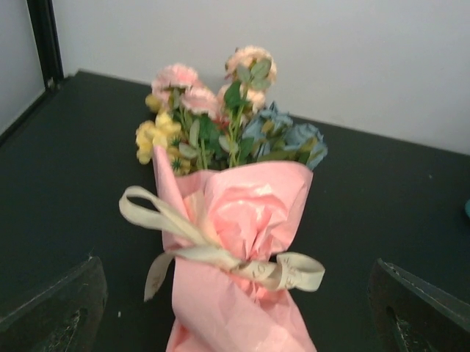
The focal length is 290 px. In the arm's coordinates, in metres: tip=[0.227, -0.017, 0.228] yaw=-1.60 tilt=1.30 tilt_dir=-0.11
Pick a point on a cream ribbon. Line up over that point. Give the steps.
Cream ribbon: at (294, 270)
Where the gripper would land: below the image
Gap right in the image: about 0.104 m
Gap up in the image: about 0.108 m
Image right, in the arm's axes = (cos(yaw), sin(yaw)) = (cos(-1.60), sin(-1.60)) = (-0.029, -1.000)
Image up, in the arm's axes = (-sin(yaw), cos(yaw)) = (1.000, -0.029)
Move = gap right * image right + gap up * image up = 0.104 * (-0.029, -1.000) + 0.108 * (1.000, -0.029) = (0.105, -0.107) m
Goal = tip + move = (0.227, -0.017) + (0.105, -0.107) = (0.332, -0.124) m
Length of the move = sqrt(0.105^2 + (-0.107)^2) = 0.150 m
Lined up before the move (within 0.02 m)? 0.150 >= 0.02, so no
